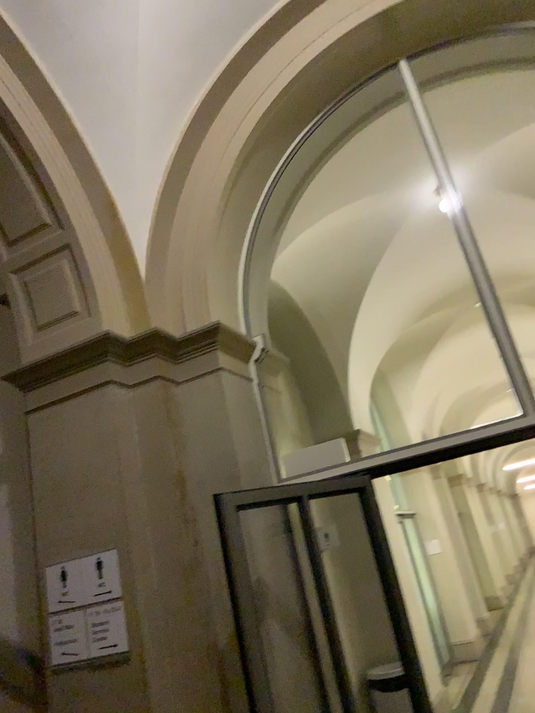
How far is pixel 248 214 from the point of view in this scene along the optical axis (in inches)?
141

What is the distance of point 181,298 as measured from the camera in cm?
318

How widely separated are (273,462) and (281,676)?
39.5 inches

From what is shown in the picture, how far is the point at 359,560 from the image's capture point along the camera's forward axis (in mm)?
2633

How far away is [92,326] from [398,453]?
5.58ft

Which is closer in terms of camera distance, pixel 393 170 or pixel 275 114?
pixel 275 114

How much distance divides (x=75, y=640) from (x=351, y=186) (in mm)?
3855

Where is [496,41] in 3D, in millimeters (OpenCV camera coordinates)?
(1323, -1770, 3418)

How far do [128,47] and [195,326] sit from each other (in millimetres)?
1424

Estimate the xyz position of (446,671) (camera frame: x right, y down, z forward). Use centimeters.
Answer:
(77, 139, 255)

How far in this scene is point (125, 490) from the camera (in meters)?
2.75

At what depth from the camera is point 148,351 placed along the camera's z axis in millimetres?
3020

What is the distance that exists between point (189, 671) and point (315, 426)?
156 cm

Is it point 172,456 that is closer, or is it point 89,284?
point 172,456

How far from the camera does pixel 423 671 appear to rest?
2.55m

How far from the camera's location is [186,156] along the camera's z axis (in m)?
3.35

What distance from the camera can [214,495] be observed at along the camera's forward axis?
275cm

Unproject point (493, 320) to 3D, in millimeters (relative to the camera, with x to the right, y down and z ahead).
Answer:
(1113, -141, 2910)

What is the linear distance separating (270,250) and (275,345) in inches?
24.5

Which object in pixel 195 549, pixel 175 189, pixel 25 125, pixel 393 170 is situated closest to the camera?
pixel 195 549

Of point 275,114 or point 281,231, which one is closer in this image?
point 275,114

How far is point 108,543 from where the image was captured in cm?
269

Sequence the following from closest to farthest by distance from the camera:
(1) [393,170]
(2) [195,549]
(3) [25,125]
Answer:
1. (2) [195,549]
2. (3) [25,125]
3. (1) [393,170]
